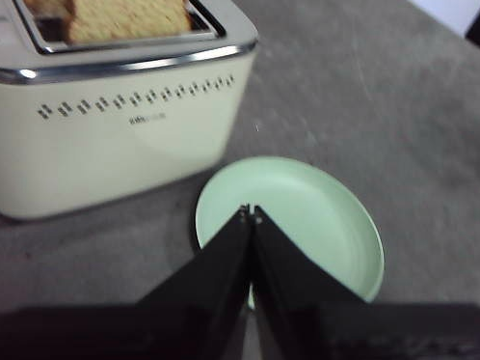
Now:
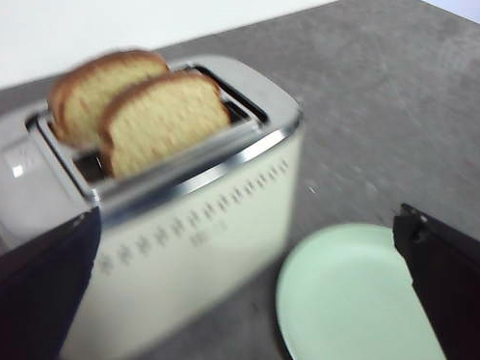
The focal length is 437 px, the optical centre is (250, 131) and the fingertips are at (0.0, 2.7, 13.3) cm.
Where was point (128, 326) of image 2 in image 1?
[56, 183]
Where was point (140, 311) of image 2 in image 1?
[70, 173]
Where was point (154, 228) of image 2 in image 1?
[98, 97]
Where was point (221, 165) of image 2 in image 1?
[172, 59]
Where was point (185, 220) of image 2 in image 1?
[128, 99]
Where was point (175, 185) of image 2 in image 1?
[125, 64]
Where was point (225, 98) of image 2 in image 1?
[190, 10]
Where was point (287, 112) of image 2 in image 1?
[245, 35]
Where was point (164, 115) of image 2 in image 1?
[129, 3]
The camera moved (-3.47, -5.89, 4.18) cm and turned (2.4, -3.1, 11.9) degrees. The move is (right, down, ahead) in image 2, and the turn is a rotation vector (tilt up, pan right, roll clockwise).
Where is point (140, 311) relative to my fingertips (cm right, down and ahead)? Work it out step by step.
Same point in image 1: (70, 173)
Lens distortion: small
Corrected for the turn = (70, 173) rotated by (-2.4, 3.1, -11.9) degrees = (110, 224)
Shift in y = 224 - 311 = -87 px
Pixels from centre = 224 - 131 = 93 px
Depth = (focal length * move down - pixels from centre * move ahead) / shift = (437 * (-5.89) - 93 * 4.18) / (-87) = (-2573.93 - 388.74) / (-87) = -2962.67 / (-87) = 34.1 cm
Right of the camera = (x - centre x) * depth / focal length = (140 - 250) * 34.1 / 437 = -8.6 cm
Down from the camera = (y - centre y) * depth / focal length = (311 - 131) * 34.1 / 437 = 14.0 cm
Offset = (right, down, depth) - fingertips = (-8.6, 14.0, 34.1) - (0.0, 2.7, 13.3) = (-8.6, 11.3, 20.8) cm
Would the fingertips close on that exact spot? no
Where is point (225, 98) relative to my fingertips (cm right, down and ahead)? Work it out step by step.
Same point in image 1: (190, 10)
Lens distortion: small
Corrected for the turn = (190, 10) rotated by (-2.4, 3.1, -11.9) degrees = (193, 42)
Shift in y = 42 - 98 = -56 px
Pixels from centre = 42 - 131 = -89 px
Depth = (focal length * move down - pixels from centre * move ahead) / shift = (437 * (-5.89) - (-89) * 4.18) / (-56) = (-2573.93 - (-372.02)) / (-56) = -2201.91 / (-56) = 39.3 cm
Right of the camera = (x - centre x) * depth / focal length = (225 - 250) * 39.3 / 437 = -2.2 cm
Down from the camera = (y - centre y) * depth / focal length = (98 - 131) * 39.3 / 437 = -3.0 cm
Offset = (right, down, depth) - fingertips = (-2.2, -3.0, 39.3) - (0.0, 2.7, 13.3) = (-2.2, -5.7, 26.0) cm
Would the fingertips close on that exact spot? no
